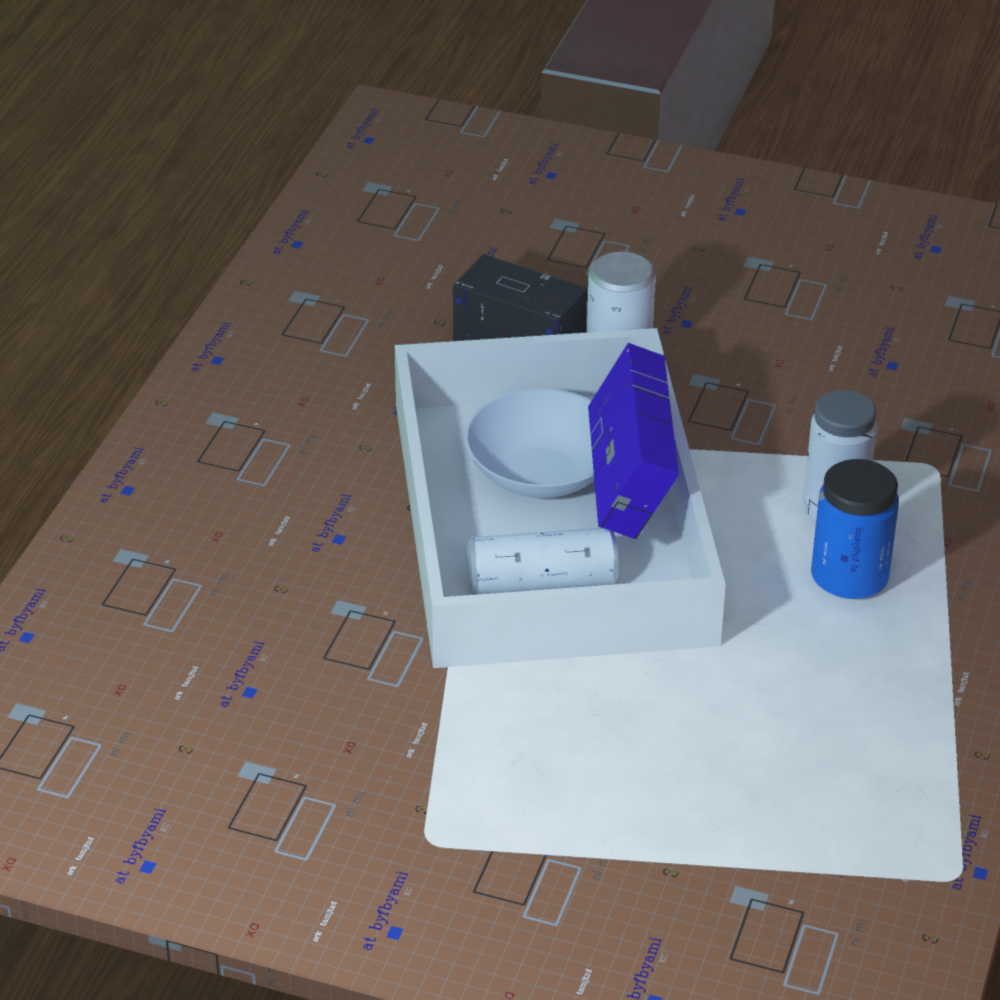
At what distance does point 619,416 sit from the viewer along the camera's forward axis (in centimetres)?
252.3

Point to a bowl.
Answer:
(533, 442)

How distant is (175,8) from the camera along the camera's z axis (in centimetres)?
457.8

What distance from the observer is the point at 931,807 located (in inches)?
90.64

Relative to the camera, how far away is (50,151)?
4.242 metres

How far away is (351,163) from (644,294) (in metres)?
0.513

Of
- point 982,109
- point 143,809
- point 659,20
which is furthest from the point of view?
point 982,109

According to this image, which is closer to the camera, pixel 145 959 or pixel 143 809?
pixel 143 809

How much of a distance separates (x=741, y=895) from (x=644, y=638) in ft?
0.972

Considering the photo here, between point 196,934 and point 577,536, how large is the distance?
0.532m

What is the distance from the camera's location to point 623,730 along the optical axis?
7.774 feet

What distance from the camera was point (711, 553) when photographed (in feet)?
7.988

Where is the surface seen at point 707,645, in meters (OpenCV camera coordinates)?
(0.187, 0.131, 2.449)

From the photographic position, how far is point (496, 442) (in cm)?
264.4

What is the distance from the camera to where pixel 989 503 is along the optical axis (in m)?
2.606

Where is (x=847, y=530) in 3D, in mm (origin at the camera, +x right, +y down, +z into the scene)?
(312, 27, 2442)

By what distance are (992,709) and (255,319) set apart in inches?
35.10

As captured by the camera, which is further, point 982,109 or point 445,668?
point 982,109
